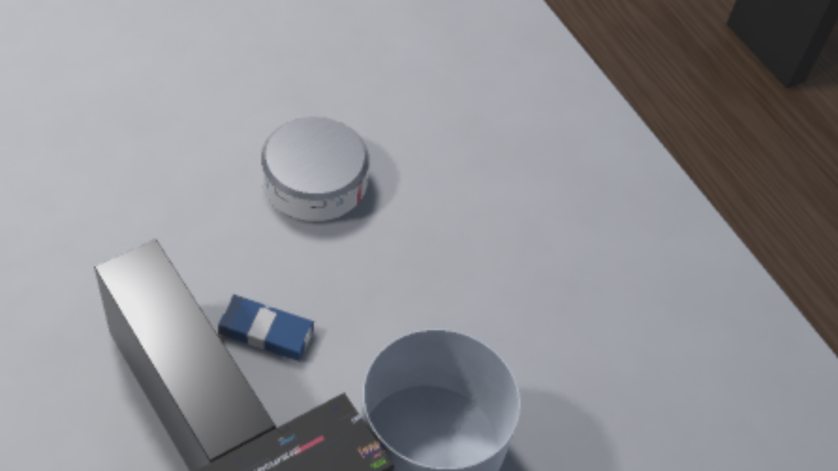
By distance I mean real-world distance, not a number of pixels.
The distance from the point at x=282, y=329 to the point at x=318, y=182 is 4.8 inches.
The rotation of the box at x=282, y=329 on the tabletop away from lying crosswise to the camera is 18 deg.
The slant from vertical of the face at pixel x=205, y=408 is 90 deg.
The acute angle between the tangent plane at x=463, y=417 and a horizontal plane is 0 deg.
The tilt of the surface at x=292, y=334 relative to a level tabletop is 0 deg.
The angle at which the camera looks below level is 54 deg.
